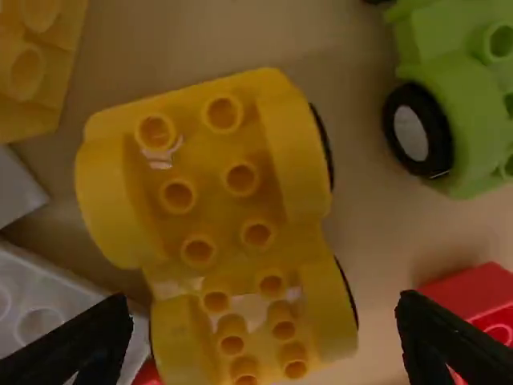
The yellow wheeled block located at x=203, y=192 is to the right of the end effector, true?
no

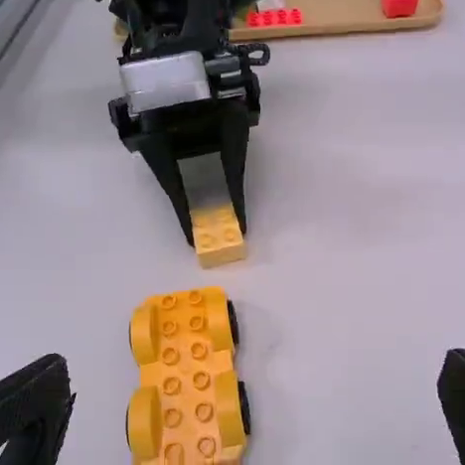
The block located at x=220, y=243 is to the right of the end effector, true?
no

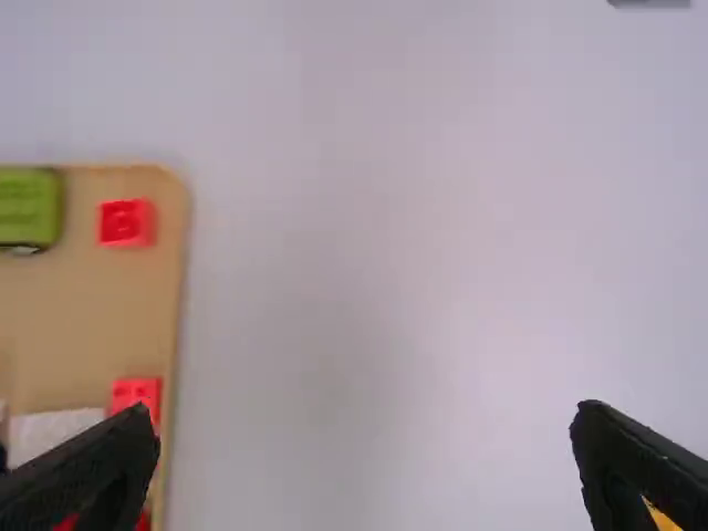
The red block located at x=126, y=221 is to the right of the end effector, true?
no

